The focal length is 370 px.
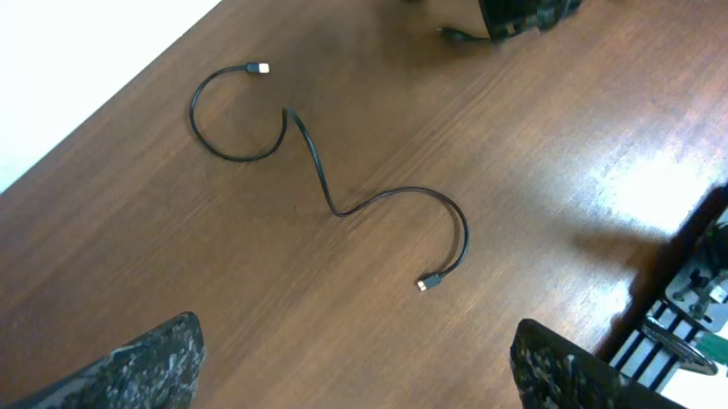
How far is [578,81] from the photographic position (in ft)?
1.740

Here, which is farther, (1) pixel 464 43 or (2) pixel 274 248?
(1) pixel 464 43

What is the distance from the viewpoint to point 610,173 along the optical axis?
1.634 ft

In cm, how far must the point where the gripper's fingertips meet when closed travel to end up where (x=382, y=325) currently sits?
39.1

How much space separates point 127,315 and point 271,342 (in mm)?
197

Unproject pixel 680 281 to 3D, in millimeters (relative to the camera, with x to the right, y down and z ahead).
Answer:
(379, 91, 439)

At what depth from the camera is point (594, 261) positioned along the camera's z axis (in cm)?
47.3

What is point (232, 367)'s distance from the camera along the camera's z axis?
1.519 feet

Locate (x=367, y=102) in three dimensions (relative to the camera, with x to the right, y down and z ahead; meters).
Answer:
(0.004, -0.149, 0.538)

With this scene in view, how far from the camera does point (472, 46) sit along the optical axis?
55.1 cm

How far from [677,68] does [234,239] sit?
0.674 metres

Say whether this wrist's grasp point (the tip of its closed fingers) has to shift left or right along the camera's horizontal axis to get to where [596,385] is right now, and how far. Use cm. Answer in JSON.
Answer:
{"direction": "right", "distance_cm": 4.2}

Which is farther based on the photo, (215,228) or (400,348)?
(215,228)

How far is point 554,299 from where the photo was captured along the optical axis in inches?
18.30

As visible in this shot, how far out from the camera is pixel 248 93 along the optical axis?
1.807ft

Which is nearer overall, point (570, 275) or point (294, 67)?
point (570, 275)

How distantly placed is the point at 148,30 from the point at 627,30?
709mm

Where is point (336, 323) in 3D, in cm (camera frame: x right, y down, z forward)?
(-3.7, 15.0, 47.0)

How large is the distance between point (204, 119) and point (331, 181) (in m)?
0.216

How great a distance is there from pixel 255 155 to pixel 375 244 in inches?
8.46

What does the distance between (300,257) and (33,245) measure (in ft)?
1.247

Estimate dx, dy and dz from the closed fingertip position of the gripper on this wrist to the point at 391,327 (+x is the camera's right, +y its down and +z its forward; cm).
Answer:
(3.5, 12.1, 37.0)

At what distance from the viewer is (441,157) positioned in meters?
0.514

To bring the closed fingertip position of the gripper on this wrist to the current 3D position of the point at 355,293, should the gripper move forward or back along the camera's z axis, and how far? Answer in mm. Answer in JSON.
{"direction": "forward", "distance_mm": 382}

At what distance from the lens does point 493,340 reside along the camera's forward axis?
45.7cm
